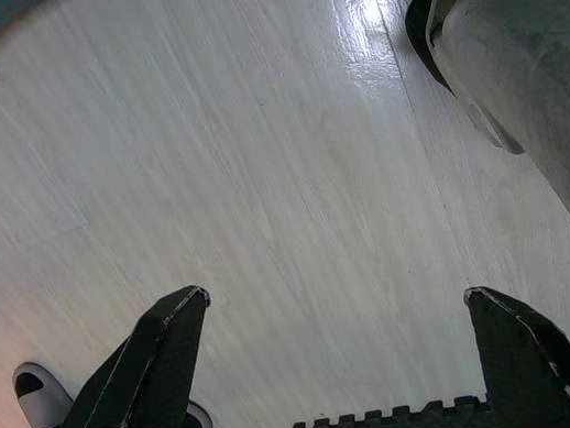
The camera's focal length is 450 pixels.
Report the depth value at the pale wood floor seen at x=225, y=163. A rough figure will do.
About 62 centimeters from the camera.

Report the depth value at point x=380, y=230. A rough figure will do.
About 62 centimeters from the camera.

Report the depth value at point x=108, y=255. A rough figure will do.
About 70 centimeters from the camera.

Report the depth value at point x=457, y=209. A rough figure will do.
About 59 centimeters from the camera.

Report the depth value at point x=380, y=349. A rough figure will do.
About 69 centimeters from the camera.

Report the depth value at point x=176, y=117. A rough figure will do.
About 60 centimeters from the camera.

